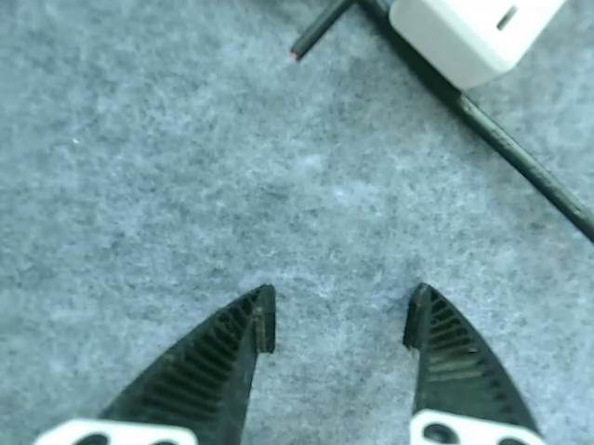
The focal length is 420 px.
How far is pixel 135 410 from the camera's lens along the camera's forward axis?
0.083 metres

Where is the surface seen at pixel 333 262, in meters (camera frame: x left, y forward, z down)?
(-0.013, 0.147, 0.014)

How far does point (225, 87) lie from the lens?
5.52 inches

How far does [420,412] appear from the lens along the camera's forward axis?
8.0 centimetres

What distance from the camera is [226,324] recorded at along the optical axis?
0.109 metres

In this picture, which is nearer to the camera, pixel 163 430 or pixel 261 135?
pixel 163 430

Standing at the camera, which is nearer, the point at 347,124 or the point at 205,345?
the point at 205,345

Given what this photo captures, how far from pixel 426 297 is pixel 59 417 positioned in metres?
0.133

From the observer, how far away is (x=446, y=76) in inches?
5.16

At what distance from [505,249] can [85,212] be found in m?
0.145

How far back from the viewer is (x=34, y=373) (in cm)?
14.9

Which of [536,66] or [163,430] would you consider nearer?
[163,430]

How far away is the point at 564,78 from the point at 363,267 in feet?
0.309

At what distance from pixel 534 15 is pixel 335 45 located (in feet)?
0.193

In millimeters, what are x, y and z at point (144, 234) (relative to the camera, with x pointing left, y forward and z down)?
(52, 145, 4)

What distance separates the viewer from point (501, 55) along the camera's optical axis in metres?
0.110

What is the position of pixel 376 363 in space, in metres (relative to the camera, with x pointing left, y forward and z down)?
(-0.029, 0.149, 0.051)

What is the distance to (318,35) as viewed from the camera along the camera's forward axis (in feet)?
0.445

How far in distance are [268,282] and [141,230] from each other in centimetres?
4.7

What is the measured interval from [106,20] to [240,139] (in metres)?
0.054

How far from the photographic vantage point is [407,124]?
0.143 metres
